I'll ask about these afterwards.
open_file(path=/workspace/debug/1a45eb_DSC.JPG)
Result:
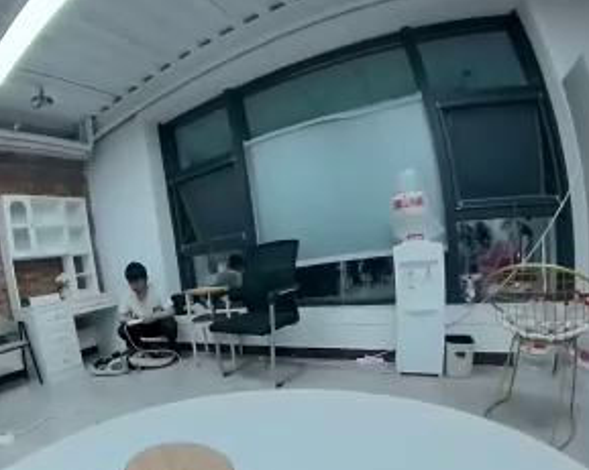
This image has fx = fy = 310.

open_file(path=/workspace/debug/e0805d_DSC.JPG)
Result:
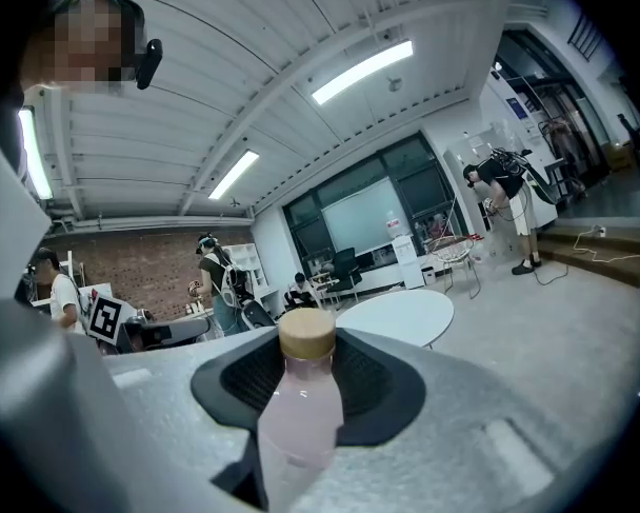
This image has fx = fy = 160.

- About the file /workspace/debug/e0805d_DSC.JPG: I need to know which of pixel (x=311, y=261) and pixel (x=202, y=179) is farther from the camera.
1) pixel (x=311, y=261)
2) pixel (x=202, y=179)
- 1)
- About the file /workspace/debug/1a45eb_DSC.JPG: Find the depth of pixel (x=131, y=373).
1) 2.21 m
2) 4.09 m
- 1)
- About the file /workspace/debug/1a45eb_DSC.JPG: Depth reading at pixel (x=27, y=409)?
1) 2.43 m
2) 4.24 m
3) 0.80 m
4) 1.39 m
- 4)
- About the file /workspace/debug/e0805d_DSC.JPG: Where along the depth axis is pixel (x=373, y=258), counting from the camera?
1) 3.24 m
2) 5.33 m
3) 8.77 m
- 1)
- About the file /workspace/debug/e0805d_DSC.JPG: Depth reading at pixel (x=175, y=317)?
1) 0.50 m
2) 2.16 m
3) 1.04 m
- 2)
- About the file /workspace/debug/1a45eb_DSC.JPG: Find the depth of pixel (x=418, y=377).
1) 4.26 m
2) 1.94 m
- 2)
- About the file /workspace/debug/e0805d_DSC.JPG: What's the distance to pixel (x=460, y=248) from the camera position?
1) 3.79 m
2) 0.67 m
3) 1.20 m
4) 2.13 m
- 4)
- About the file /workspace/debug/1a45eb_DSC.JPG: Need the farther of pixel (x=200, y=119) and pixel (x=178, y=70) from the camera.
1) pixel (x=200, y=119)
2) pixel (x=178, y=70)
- 1)
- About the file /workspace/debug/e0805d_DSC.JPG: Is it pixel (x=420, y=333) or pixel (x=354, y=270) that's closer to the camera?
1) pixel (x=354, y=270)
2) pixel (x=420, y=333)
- 2)
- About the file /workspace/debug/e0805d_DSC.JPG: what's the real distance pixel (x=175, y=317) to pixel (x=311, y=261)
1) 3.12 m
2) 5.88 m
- 1)
